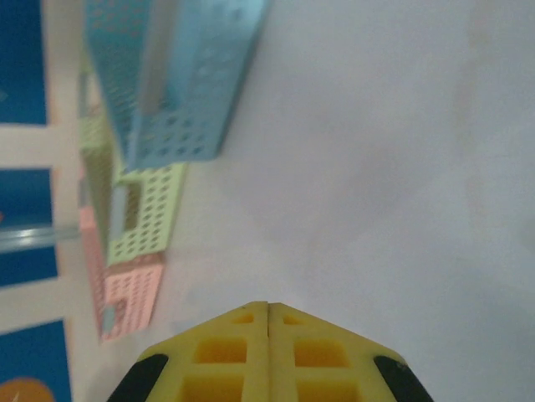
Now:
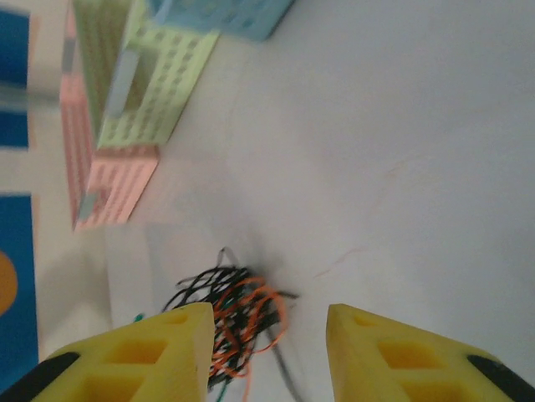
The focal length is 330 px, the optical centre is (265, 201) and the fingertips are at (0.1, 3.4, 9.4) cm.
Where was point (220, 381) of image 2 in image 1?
out of view
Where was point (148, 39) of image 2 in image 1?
[131, 174]
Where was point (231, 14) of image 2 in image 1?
[181, 149]
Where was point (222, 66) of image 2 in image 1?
[194, 179]
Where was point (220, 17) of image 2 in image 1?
[173, 152]
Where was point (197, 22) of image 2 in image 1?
[158, 160]
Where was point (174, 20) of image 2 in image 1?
[141, 163]
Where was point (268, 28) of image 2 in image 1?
[215, 149]
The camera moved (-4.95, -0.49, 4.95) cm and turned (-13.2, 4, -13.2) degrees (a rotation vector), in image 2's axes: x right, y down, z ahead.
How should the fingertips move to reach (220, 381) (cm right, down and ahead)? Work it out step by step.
Same point in image 1: out of view, so can't triangulate
Depth by eye ≈ 23.5 cm
Right of the camera = (x - centre x) * depth / focal length = (220 - 265) * 23.5 / 330 = -3.2 cm
Down from the camera = (y - centre y) * depth / focal length = (381 - 201) * 23.5 / 330 = 12.8 cm
From the fingertips = (right, down, depth) - fingertips = (-3.2, 12.8, 23.5) - (0.1, 3.4, 9.4) = (-3.3, 9.4, 14.1) cm
Between the fingers? no
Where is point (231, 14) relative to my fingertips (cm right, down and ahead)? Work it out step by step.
Same point in image 1: (181, 149)
Lens distortion: small
With the camera's turn undone = (181, 149) rotated by (13.2, -4, 13.2) degrees = (174, 42)
Disparity in x = 174 - 231 = -57 px
Pixels from centre = 174 - 265 = -91 px
Depth = (focal length * move right - pixels from centre * move ahead) / disparity = (330 * (-4.95) - (-91) * 4.95) / (-57) = (-1633.5 - (-450.45)) / (-57) = -1183.05 / (-57) = 20.8 cm
Right of the camera = (x - centre x) * depth / focal length = (231 - 265) * 20.8 / 330 = -2.1 cm
Down from the camera = (y - centre y) * depth / focal length = (14 - 201) * 20.8 / 330 = -11.8 cm
From the fingertips = (right, down, depth) - fingertips = (-2.1, -11.8, 20.8) - (0.1, 3.4, 9.4) = (-2.2, -15.2, 11.4) cm
Between the fingers? no
